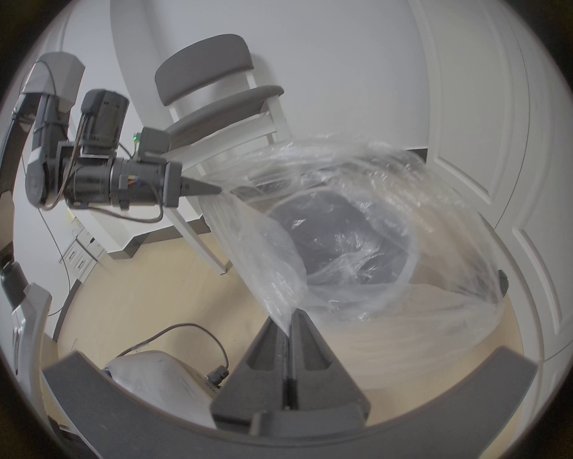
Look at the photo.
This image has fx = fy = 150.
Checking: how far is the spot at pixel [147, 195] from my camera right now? 136 mm
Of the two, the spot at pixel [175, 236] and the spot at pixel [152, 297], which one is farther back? the spot at pixel [175, 236]
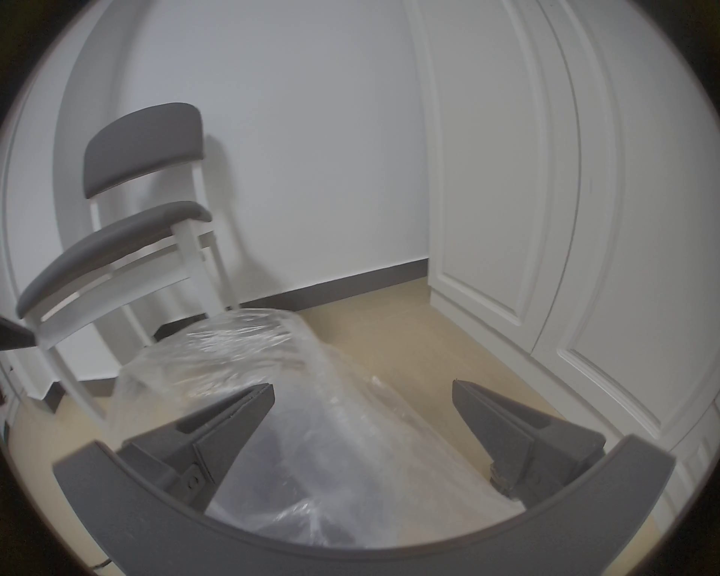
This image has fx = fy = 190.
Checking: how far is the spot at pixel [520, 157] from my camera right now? 247 mm
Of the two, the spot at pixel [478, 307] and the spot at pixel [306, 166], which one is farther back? the spot at pixel [306, 166]
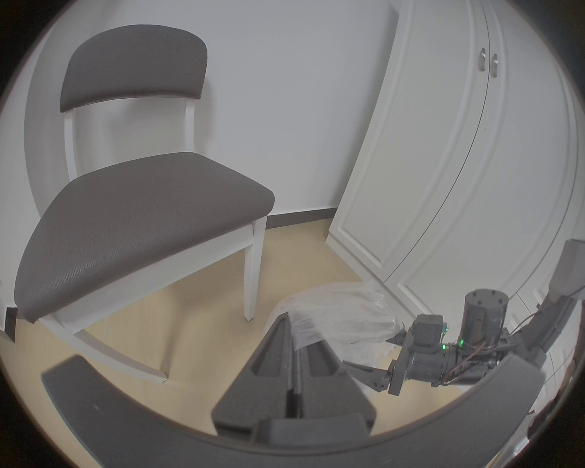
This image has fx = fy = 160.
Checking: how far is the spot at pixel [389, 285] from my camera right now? 601 mm
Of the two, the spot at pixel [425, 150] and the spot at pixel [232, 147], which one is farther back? the spot at pixel [232, 147]
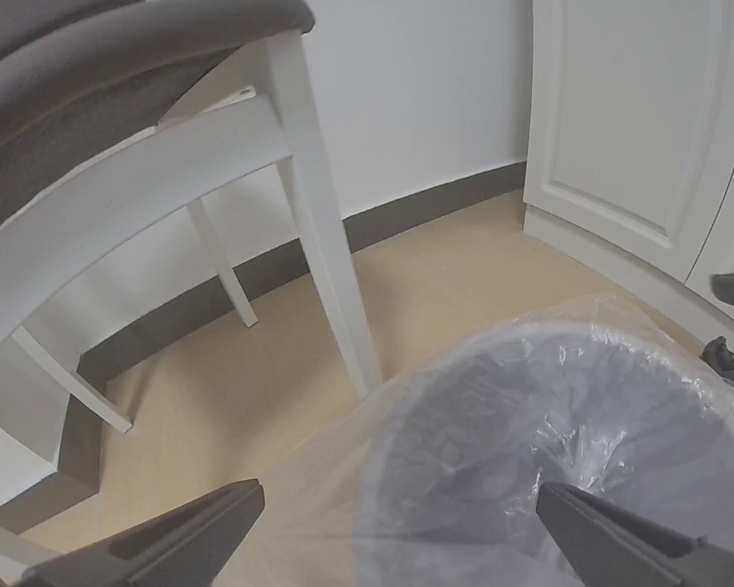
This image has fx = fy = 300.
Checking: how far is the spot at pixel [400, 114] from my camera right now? 644 mm
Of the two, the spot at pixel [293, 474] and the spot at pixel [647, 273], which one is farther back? the spot at pixel [647, 273]
